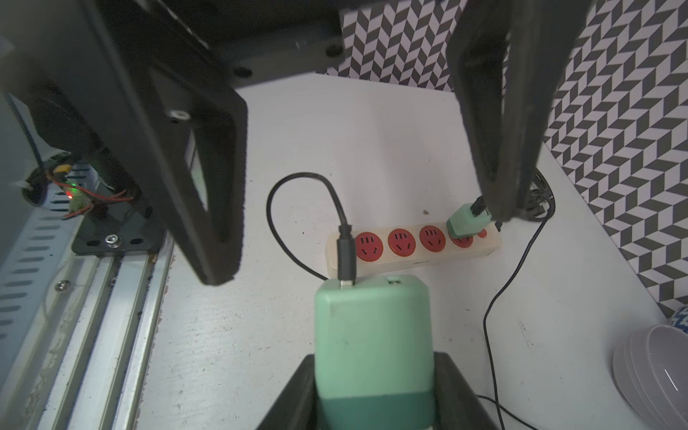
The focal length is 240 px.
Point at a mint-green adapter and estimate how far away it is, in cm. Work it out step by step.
Position in the image: (464, 226)
Endpoints: (456, 211), (477, 232)
Span in the image = √((477 - 456)² + (232 - 211)²) = 30 px
Real span ≈ 3.7 cm
Depth = focal length · real span / span in the image = 240 · 3.7 / 30 = 29.6 cm
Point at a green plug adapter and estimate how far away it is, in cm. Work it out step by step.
Position in the image: (373, 333)
Endpoints: (315, 354), (433, 351)
Span in the image = √((433 - 315)² + (354 - 351)²) = 118 px
Real span ≈ 3.8 cm
Depth = focal length · real span / span in the image = 240 · 3.8 / 118 = 7.7 cm
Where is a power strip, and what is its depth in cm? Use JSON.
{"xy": [405, 247], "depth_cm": 30.3}
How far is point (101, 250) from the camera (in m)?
0.240
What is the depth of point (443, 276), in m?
0.327
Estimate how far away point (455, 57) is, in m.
0.092
